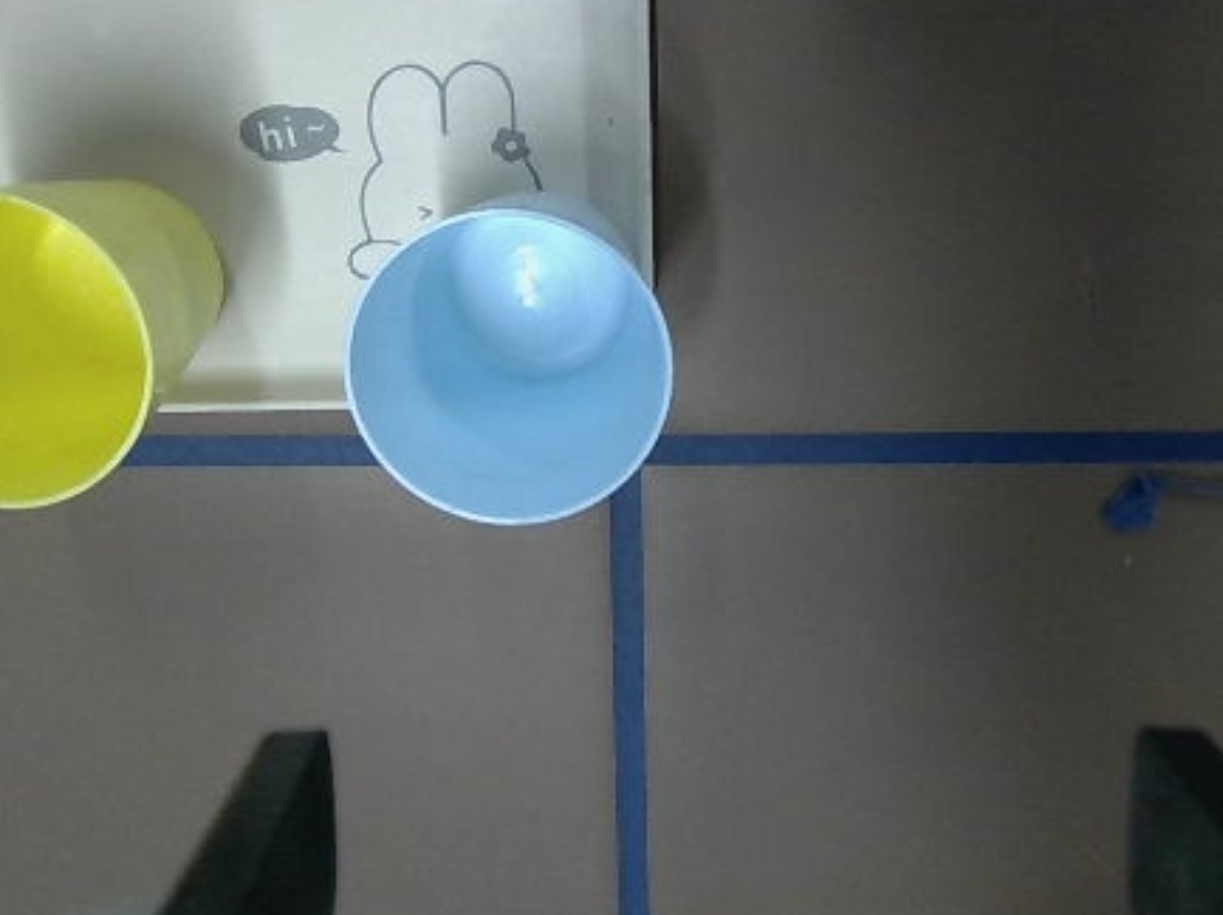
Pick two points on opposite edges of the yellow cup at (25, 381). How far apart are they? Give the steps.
Physical size: about 7.7 cm
Edges: (25, 184), (25, 506)
Apparent size = 506 - 184 = 322 px
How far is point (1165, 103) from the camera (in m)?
0.372
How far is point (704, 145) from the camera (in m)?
0.377
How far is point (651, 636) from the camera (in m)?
0.415
